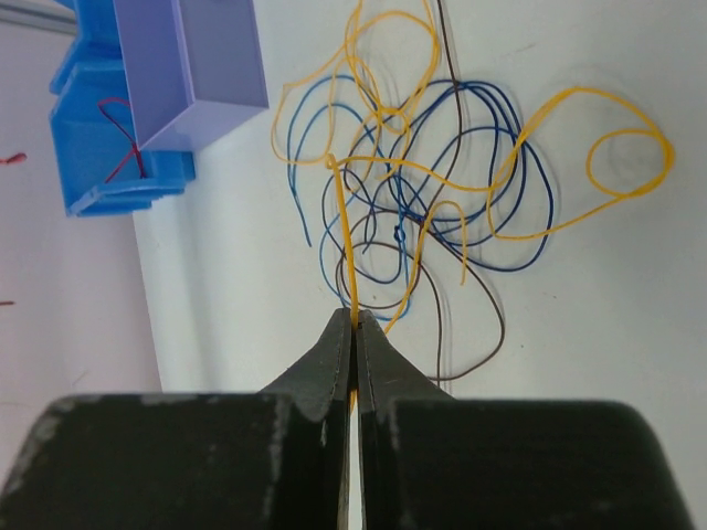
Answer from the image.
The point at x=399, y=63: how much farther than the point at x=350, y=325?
7.0 inches.

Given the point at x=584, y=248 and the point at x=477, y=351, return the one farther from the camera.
The point at x=477, y=351.

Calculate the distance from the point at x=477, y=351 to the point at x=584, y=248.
3.8 inches.

